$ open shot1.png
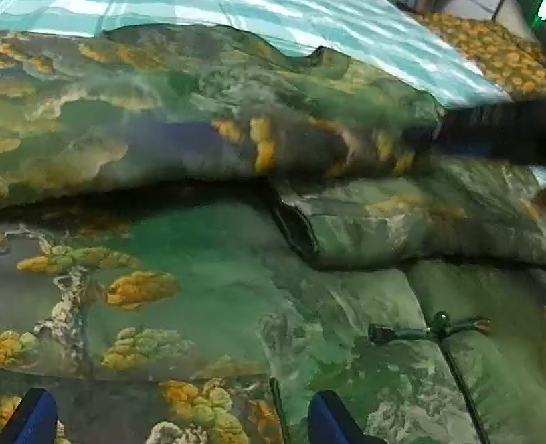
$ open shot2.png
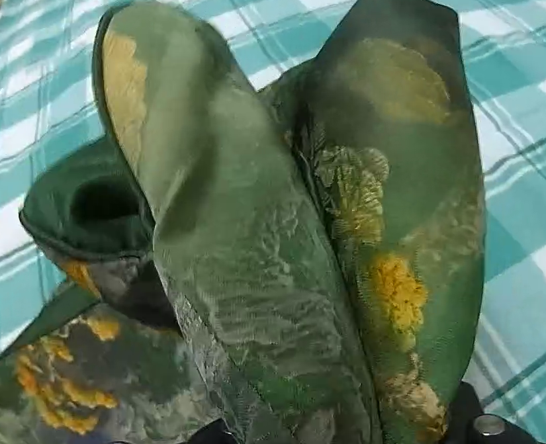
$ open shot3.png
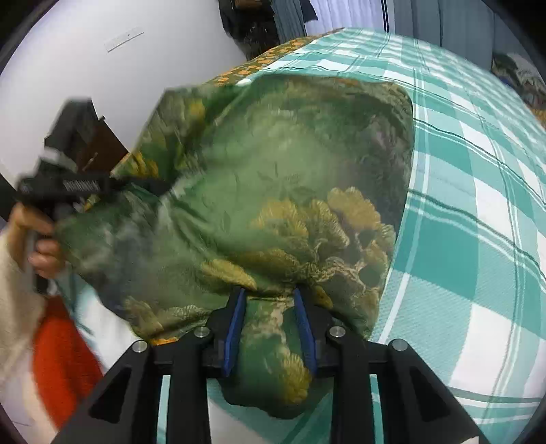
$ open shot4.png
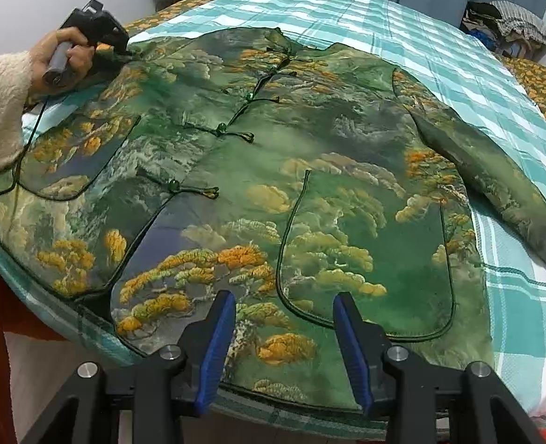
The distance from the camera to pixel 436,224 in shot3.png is 5.7 in.
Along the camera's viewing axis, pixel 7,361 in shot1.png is 4.6 in out.
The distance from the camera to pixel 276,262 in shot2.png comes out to 3.2 in.
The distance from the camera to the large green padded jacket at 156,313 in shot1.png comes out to 6.0 in.
